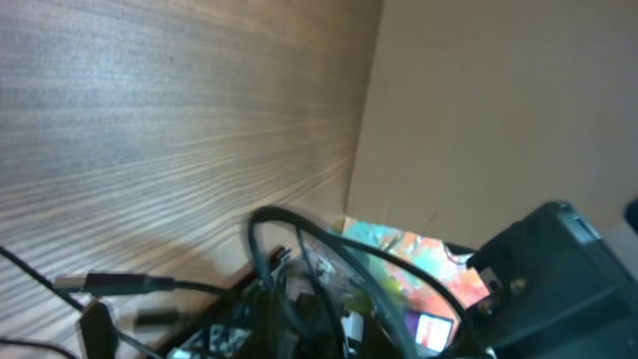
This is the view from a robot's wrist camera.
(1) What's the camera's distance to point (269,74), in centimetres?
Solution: About 49.6 cm from the camera.
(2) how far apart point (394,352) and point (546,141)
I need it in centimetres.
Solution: Best guess: 90.6 cm.
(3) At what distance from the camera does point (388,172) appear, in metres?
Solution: That's 0.964 m.
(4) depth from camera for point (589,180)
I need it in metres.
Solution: About 0.809 m.
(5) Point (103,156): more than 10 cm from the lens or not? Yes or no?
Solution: yes
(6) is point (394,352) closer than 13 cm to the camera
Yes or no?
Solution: yes
